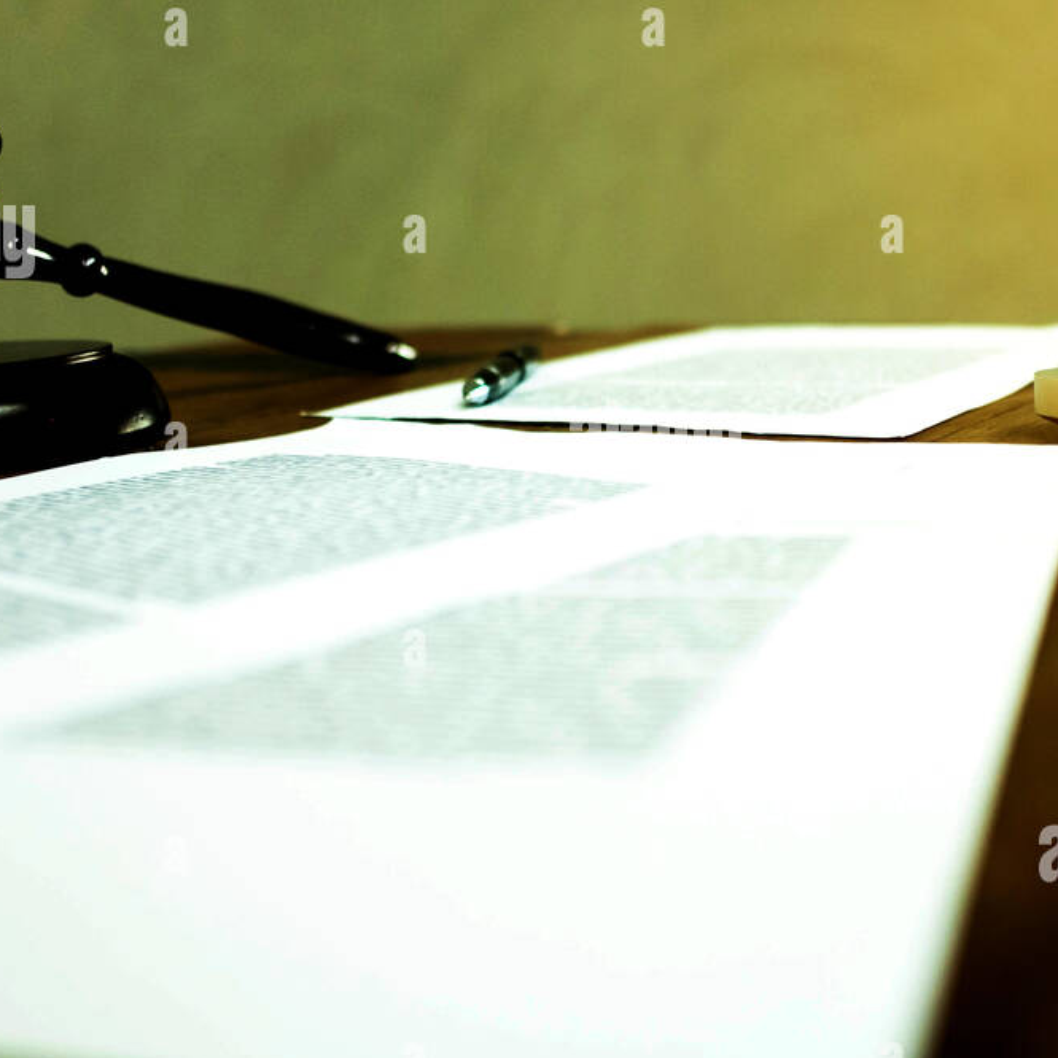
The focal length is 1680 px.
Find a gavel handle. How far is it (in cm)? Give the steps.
Location: (215, 306)
Opposite edges: (13, 256), (414, 363)
Span in pixels = √((414 - 13)² + (363 - 256)²) = 415 px
Physical span ≈ 12.8 cm
Depth = focal length × physical span / span in pixels = 1680 × 12.8 / 415 = 51.8 cm
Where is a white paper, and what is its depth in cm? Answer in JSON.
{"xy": [777, 381], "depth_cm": 49.9}
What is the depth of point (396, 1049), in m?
0.172
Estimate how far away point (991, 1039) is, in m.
0.175
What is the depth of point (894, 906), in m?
0.187
